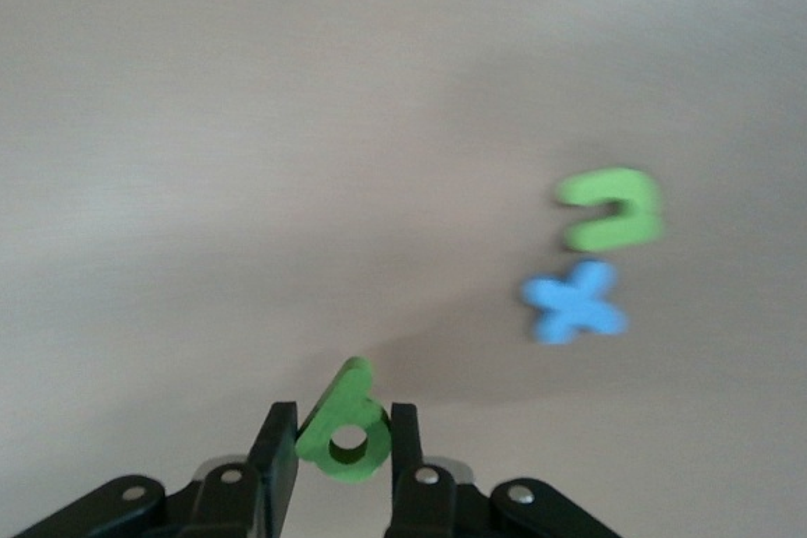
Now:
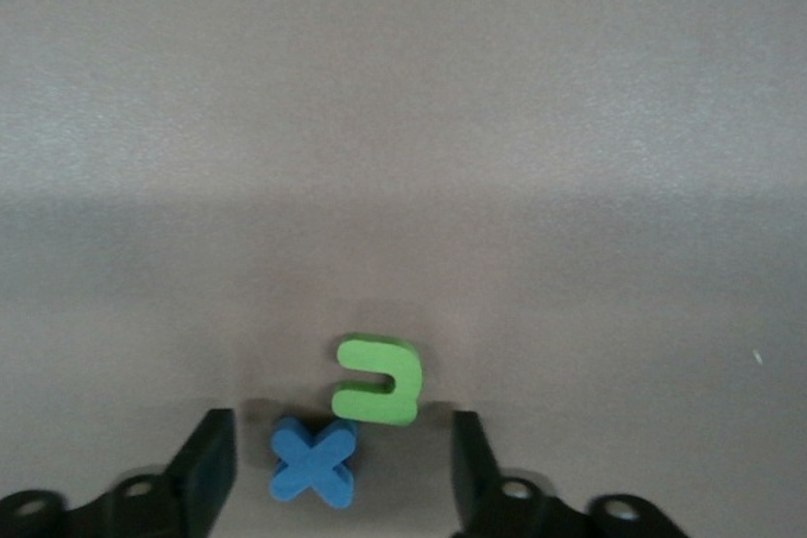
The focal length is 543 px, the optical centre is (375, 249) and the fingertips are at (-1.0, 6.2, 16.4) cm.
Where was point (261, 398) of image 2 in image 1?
[508, 262]
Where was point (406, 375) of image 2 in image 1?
[641, 192]
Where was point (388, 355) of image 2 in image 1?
[618, 181]
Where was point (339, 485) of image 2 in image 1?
[611, 308]
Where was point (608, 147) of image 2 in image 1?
out of view
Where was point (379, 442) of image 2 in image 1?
[630, 264]
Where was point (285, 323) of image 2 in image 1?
[508, 190]
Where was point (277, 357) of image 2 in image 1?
[508, 225]
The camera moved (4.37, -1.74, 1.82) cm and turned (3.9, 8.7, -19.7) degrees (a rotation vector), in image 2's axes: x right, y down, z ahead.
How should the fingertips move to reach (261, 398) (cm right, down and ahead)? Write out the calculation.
Same point in image 1: (508, 262)
Lens distortion: small
Corrected for the turn = (508, 262) rotated by (-3.9, -8.7, 19.7) degrees = (407, 327)
Disparity in x = 407 - 261 = 146 px
Pixels from centre = 407 - 375 = 32 px
Depth = (focal length * move right - pixels from centre * move ahead) / disparity = (543 * 4.37 - 32 * 1.82) / 146 = (2372.91 - 58.24) / 146 = 2314.67 / 146 = 15.9 cm
Right of the camera = (x - centre x) * depth / focal length = (261 - 375) * 15.9 / 543 = -3.3 cm
Down from the camera = (y - centre y) * depth / focal length = (398 - 249) * 15.9 / 543 = 4.4 cm
From the fingertips = (right, down, depth) - fingertips = (-3.3, 4.4, 15.9) - (-1.0, 6.2, 16.4) = (-2.3, -1.8, -0.5) cm
If I closed now, would that point be between the fingertips? no
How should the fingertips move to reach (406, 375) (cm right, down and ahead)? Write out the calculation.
Same point in image 1: (641, 192)
Lens distortion: small
Corrected for the turn = (641, 192) rotated by (-3.9, -8.7, 19.7) degrees = (544, 305)
Disparity in x = 544 - 406 = 138 px
Pixels from centre = 544 - 375 = 169 px
Depth = (focal length * move right - pixels from centre * move ahead) / disparity = (543 * 4.37 - 169 * 1.82) / 138 = (2372.91 - 307.58) / 138 = 2065.33 / 138 = 15.0 cm
Right of the camera = (x - centre x) * depth / focal length = (406 - 375) * 15.0 / 543 = 0.9 cm
Down from the camera = (y - centre y) * depth / focal length = (375 - 249) * 15.0 / 543 = 3.5 cm
From the fingertips = (right, down, depth) - fingertips = (0.9, 3.5, 15.0) - (-1.0, 6.2, 16.4) = (1.9, -2.7, -1.4) cm
If I closed now, would that point be between the fingertips? no
